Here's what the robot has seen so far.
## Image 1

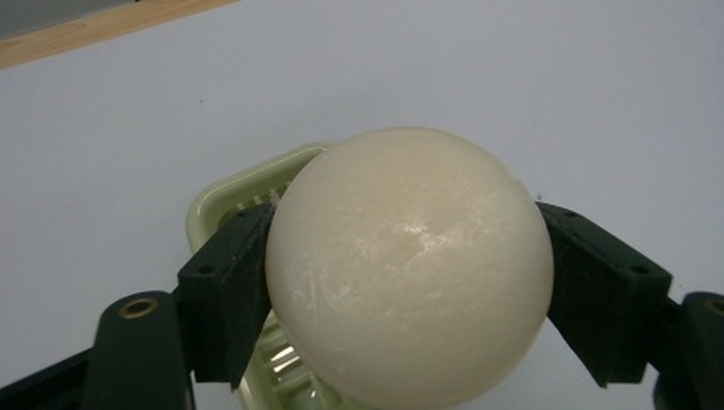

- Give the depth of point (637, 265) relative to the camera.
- That's 6.9 centimeters.
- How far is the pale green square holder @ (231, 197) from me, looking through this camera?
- I'd estimate 17.7 centimeters.
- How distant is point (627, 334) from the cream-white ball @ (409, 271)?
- My estimate is 4.2 centimeters.
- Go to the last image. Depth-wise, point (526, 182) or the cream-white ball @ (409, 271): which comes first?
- The cream-white ball @ (409, 271) is closer.
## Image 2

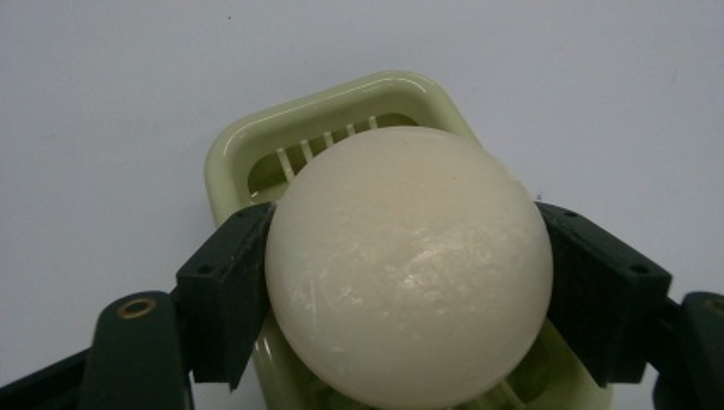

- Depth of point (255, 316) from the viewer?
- 7.9 centimeters from the camera.
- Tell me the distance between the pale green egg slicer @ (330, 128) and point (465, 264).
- It's about 7.8 centimeters.
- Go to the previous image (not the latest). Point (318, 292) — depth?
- 7.3 centimeters.
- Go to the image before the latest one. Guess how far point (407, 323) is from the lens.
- The camera is 6.9 centimeters from point (407, 323).
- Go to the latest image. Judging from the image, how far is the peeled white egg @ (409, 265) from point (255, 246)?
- Approximately 3.3 centimeters.
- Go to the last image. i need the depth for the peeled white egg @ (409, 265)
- Close to 7.1 centimeters.
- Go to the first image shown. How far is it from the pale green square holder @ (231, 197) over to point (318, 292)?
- My estimate is 11.9 centimeters.
